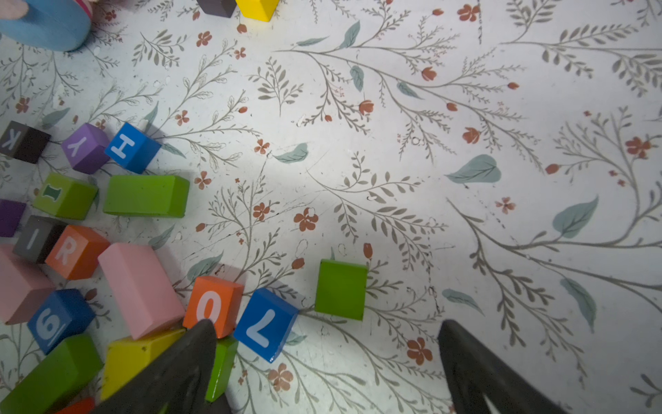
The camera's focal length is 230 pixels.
* **closest to claw, the purple cube at column 83, row 147 or the pale pink block at column 143, row 292:** The pale pink block.
